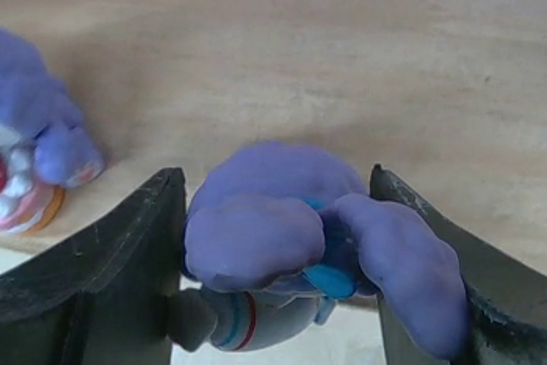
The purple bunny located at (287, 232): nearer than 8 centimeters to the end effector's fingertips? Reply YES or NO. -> YES
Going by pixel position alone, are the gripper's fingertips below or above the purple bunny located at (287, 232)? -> above
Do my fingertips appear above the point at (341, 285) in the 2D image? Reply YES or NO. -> YES
